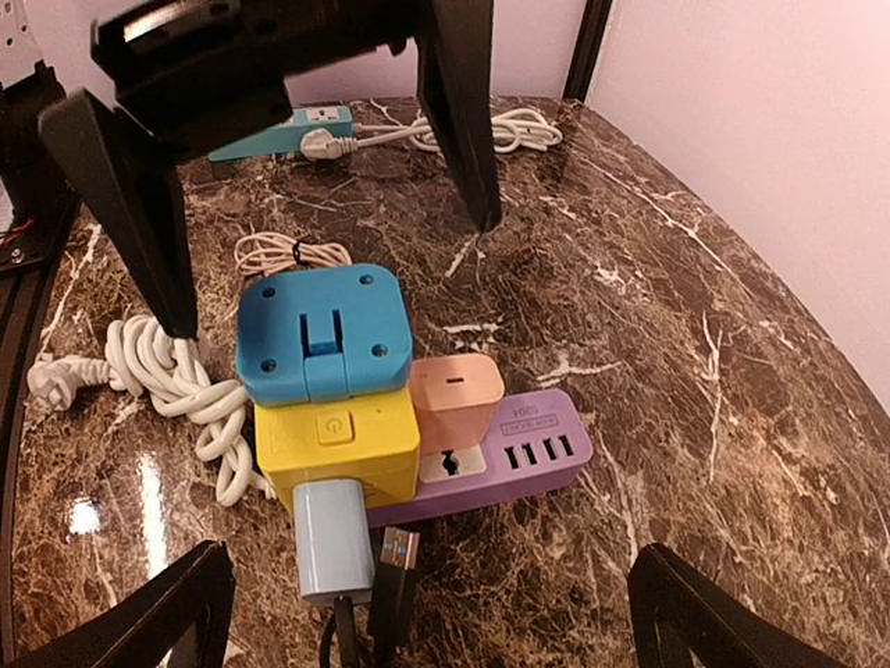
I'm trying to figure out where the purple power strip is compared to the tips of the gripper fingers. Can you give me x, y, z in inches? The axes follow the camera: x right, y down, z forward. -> 2.1, 0.2, 5.7
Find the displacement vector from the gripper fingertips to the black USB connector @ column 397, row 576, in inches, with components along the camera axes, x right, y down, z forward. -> -0.5, 1.1, 1.9
